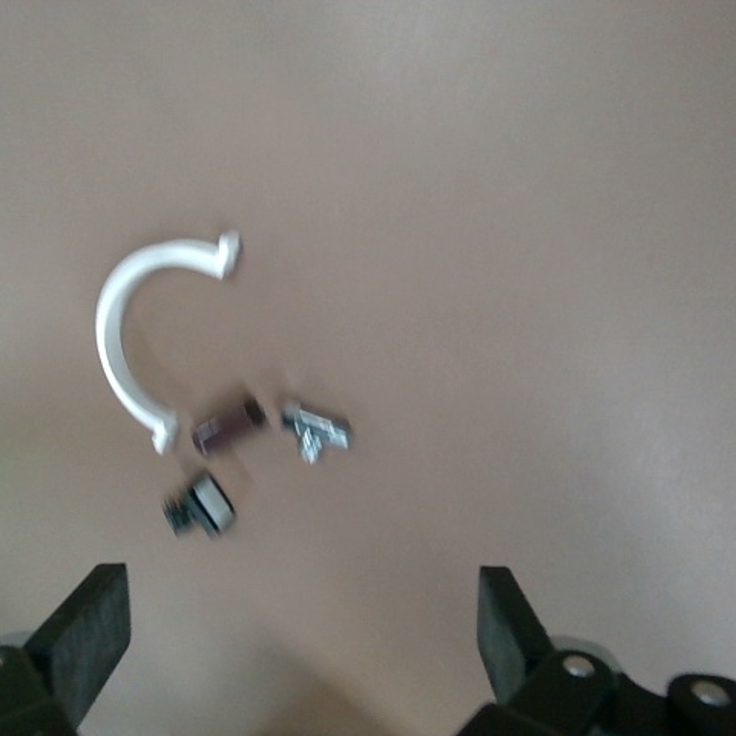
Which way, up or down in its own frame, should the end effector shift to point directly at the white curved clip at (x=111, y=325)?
Shift up.
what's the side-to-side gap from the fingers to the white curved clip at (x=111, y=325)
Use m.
Roughly 0.188 meters left.
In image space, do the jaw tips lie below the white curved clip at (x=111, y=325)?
Yes.
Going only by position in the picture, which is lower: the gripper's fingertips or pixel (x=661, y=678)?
In the picture, pixel (x=661, y=678) appears lower than the gripper's fingertips.
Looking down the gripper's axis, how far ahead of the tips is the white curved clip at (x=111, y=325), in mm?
355 millimeters forward.
